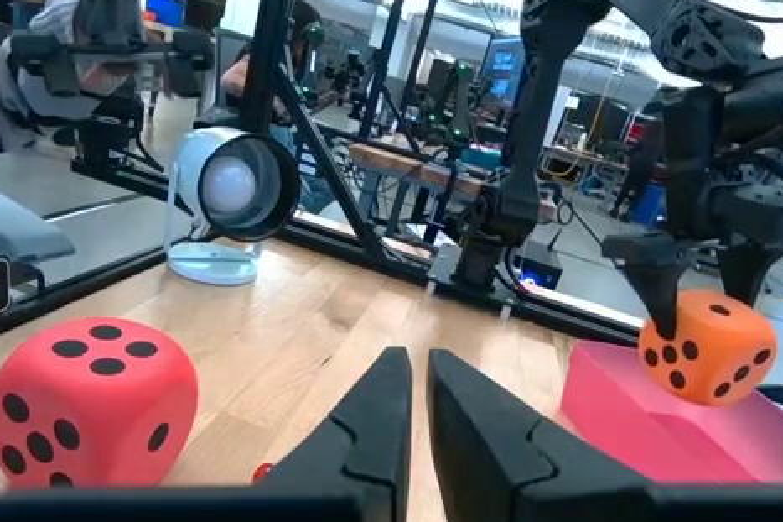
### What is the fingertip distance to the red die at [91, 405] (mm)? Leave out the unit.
219

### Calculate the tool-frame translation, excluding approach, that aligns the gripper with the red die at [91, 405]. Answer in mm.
left: 148, then down: 94

